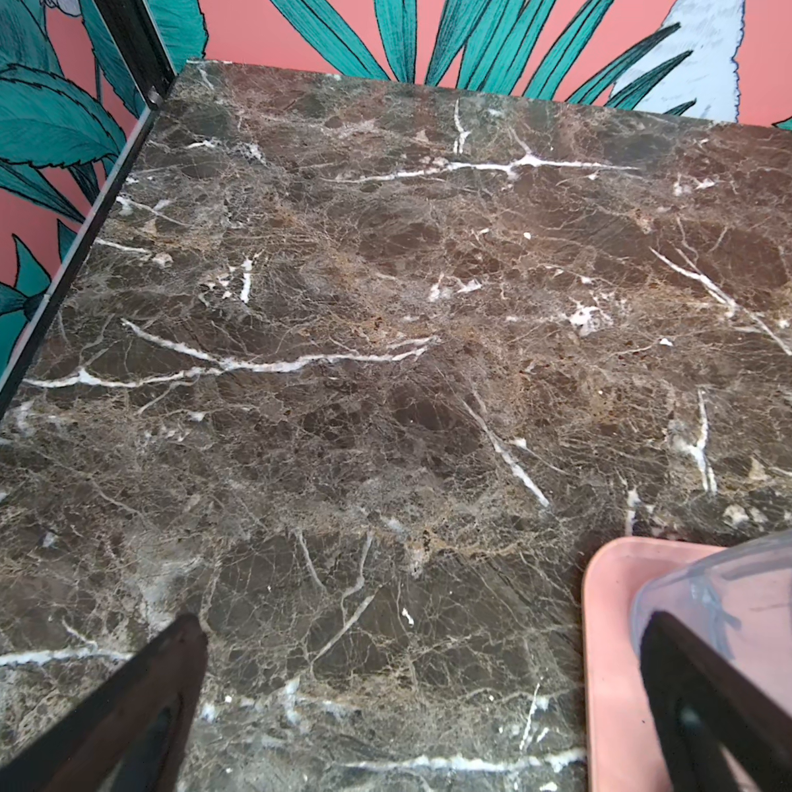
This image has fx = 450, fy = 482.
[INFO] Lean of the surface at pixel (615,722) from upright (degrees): 87 degrees
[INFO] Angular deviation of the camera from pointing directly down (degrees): 23 degrees
